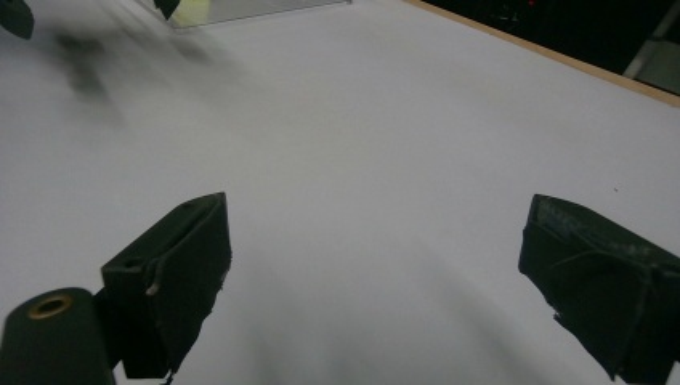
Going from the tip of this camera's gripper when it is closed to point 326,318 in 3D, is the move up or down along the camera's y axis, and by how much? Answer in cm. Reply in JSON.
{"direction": "down", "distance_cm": 4.8}

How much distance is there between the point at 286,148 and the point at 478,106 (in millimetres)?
172

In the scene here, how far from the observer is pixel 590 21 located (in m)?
1.219

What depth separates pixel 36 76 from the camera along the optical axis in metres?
0.274

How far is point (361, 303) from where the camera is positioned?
15.6 cm

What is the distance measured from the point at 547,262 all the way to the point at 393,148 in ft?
0.550

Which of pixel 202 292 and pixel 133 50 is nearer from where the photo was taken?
pixel 202 292

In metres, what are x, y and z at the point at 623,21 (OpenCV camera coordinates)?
(0.951, -0.572, 1.162)

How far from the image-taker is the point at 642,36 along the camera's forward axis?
1144 mm

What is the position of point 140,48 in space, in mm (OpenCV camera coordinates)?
(-185, -133, 322)

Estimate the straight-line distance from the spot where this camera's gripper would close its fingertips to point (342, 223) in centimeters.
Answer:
7.8

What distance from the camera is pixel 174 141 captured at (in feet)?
0.748

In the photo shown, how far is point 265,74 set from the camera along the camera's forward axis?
30.4 centimetres

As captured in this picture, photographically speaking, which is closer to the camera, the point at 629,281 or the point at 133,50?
the point at 629,281

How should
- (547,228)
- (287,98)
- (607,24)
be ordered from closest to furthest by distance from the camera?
1. (547,228)
2. (287,98)
3. (607,24)

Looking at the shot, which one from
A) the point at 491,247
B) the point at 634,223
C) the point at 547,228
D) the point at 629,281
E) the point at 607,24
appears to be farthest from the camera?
the point at 607,24

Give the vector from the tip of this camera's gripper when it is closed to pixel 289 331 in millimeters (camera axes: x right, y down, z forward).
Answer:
(-30, 51, 32)

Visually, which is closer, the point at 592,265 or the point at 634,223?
the point at 592,265

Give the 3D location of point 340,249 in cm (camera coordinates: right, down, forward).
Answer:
(0.1, 2.9, 17.7)

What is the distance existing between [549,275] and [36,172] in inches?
10.04

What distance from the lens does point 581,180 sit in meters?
0.234

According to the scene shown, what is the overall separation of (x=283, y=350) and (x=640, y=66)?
5.149 ft

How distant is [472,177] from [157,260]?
204mm

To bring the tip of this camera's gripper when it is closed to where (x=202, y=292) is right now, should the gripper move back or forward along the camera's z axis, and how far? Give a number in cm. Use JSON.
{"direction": "back", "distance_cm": 3.5}

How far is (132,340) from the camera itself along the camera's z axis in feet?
0.209

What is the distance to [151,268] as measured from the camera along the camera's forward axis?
6.2 centimetres

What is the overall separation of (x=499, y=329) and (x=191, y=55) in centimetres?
32.4
